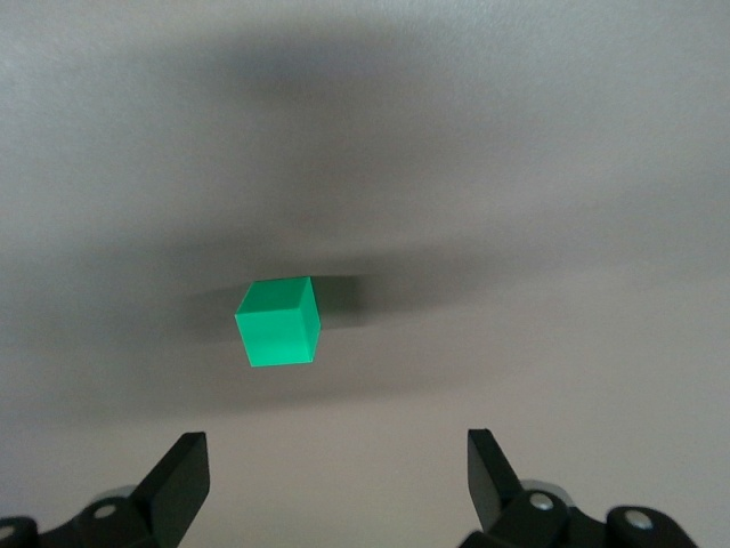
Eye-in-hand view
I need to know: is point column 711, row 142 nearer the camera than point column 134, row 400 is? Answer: Yes.
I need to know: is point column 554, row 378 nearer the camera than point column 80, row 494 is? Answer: Yes.
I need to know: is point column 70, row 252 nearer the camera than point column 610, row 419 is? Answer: Yes.
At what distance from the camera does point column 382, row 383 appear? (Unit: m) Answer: 0.294 m.
